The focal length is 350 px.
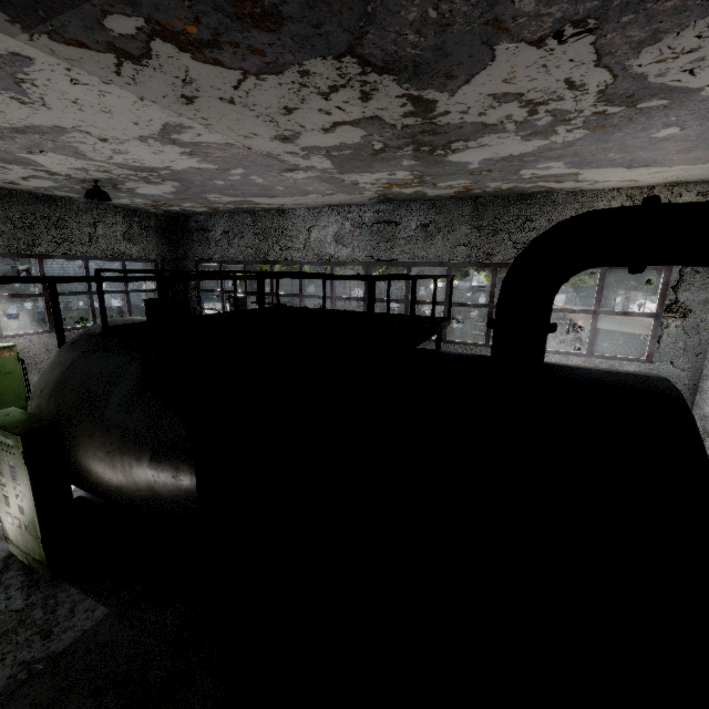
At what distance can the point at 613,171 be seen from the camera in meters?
7.39

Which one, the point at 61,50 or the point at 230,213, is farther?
the point at 230,213

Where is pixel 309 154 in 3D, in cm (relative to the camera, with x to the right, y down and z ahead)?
(-85, -380, 673)

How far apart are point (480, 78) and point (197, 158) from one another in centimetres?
562

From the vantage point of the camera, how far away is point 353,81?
13.5 ft

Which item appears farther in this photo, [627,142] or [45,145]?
[45,145]

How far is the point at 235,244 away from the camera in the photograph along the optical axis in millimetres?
14023

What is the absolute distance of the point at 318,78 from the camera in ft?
13.3

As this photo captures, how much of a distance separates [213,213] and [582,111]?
12957 mm

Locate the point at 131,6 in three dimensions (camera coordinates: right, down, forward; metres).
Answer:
(-1.89, -2.95, 3.00)

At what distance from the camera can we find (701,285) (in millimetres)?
8414

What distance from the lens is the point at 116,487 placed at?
526cm

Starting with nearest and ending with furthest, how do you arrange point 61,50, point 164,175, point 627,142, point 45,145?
1. point 61,50
2. point 627,142
3. point 45,145
4. point 164,175

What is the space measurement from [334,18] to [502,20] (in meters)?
1.46

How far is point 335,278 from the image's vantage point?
119 inches

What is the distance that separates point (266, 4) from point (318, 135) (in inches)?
115

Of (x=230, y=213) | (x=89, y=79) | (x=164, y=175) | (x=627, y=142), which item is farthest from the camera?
(x=230, y=213)

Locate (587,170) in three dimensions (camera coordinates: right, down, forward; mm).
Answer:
(4833, -3823, 7348)

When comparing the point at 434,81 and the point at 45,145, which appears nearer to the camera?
the point at 434,81

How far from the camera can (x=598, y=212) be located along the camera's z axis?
3.51 m

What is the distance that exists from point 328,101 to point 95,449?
5896 mm

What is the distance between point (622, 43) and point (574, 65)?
44cm

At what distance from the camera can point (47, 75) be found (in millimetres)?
4129
